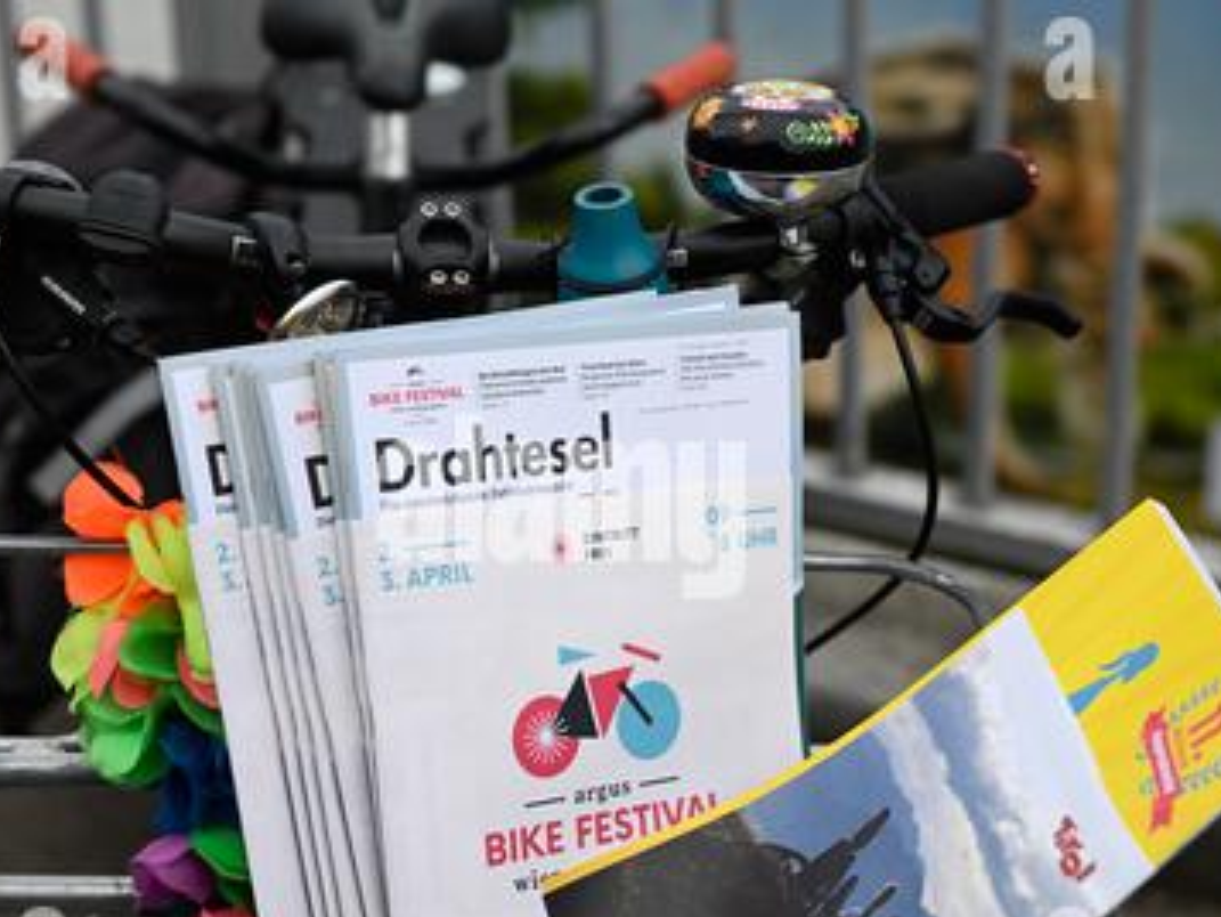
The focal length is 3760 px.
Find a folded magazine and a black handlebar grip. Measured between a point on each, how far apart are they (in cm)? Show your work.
Folded magazine: at (952, 819), depth ≈ 156.1 cm
Black handlebar grip: at (966, 193), depth ≈ 184.7 cm
Offset across the image ≈ 28.9 cm
Depth offset = 184.7 - 156.1 = 28.6 cm
Straight-line distance = √(offset across the image² + depth offset²) = √(28.9² + 28.6²) = 40.7 cm
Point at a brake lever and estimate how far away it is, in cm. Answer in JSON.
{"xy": [928, 275], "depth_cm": 177.5}
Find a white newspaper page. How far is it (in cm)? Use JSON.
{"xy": [566, 617], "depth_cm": 161.8}
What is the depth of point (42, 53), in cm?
202.3
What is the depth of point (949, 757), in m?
1.561
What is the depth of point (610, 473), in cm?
161.6
